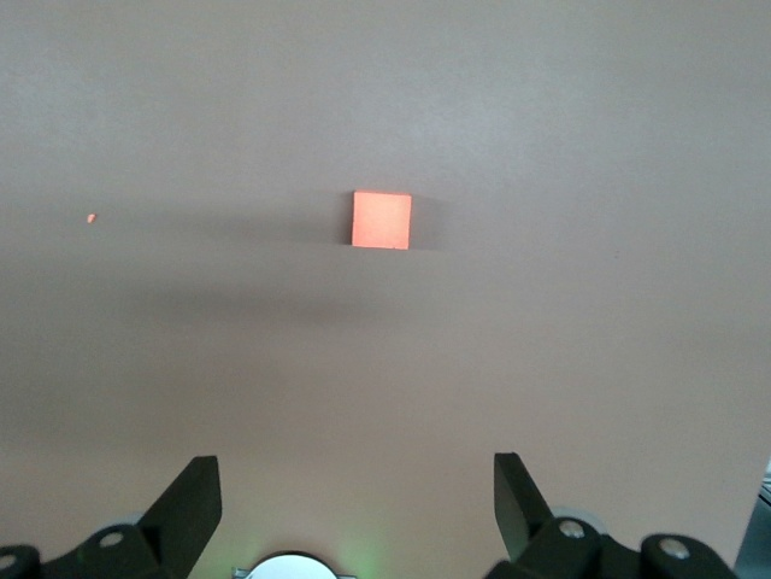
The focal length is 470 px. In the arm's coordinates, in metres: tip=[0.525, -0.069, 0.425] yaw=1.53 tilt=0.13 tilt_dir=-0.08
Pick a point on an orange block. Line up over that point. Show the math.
Orange block: pixel (381, 221)
Where the gripper would land: (377, 254)
Gap right in the image ≈ 0.006 m
Gap up in the image ≈ 0.046 m
Image right, in the arm's axes = (cos(yaw), sin(yaw)) = (cos(1.53), sin(1.53)) = (0.041, 0.999)
Image up, in the arm's axes = (-sin(yaw), cos(yaw)) = (-0.999, 0.041)
Move = gap right · image right + gap up · image up = 0.006 · (0.041, 0.999) + 0.046 · (-0.999, 0.041) = (-0.046, 0.008) m
Target = tip + move = (0.525, -0.069) + (-0.046, 0.008) = (0.479, -0.061) m
Length of the move = √((-0.046)² + 0.008²) = 0.047 m
Lined up already (within 0.02 m)? 0.047 ≥ 0.02, so no
